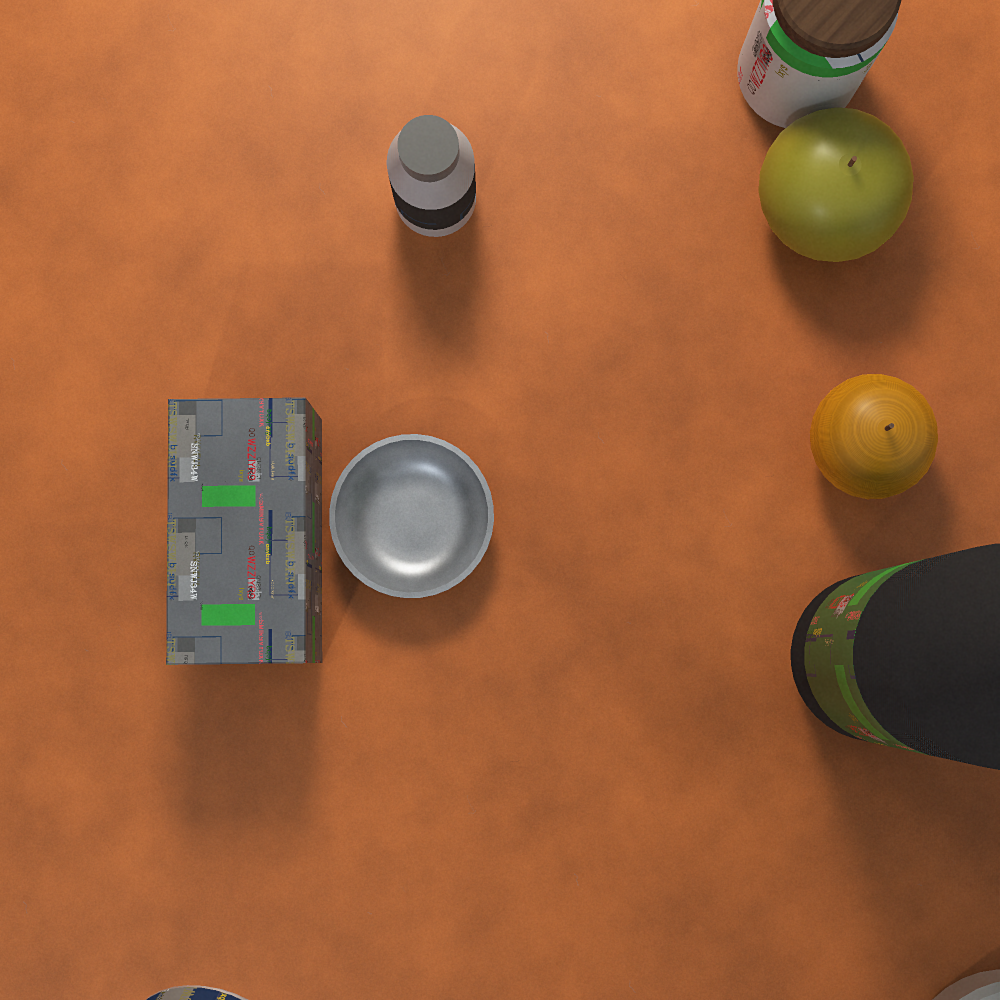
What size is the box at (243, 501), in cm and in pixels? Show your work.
True span ~ 12.9 cm
Endpoints: (243, 398), (243, 663)
Apparent span = 663 - 398 = 265 px
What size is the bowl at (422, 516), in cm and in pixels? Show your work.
True span ~ 8.5 cm
Endpoints: (329, 516), (493, 516)
Apparent span = 493 - 329 = 164 px
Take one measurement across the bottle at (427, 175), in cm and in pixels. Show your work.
True span ~ 4.3 cm
Endpoints: (389, 178), (474, 173)
Apparent span = sqrt((474 - 389)**2 + (178 - 173)**2) = 85 px
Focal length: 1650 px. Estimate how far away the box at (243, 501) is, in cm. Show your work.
Depth = focal length * true span / apparent span = 1650 * 12.9 / 265 = 80.3 cm
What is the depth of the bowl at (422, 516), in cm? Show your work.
Depth = focal length * true span / apparent span = 1650 * 8.5 / 164 = 85.5 cm
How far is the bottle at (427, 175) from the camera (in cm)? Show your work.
Depth = focal length * true span / apparent span = 1650 * 4.3 / 85 = 83.5 cm
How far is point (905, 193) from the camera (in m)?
0.838
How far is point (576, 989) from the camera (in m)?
0.857
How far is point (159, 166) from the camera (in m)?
0.899
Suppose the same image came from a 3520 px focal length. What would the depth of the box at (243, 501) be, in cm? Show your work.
Depth = focal length * true span / apparent span = 3520 * 12.9 / 265 = 171.4 cm
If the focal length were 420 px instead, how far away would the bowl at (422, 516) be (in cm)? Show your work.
Depth = focal length * true span / apparent span = 420 * 8.5 / 164 = 21.8 cm
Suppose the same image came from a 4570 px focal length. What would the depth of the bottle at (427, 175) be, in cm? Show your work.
Depth = focal length * true span / apparent span = 4570 * 4.3 / 85 = 231.2 cm
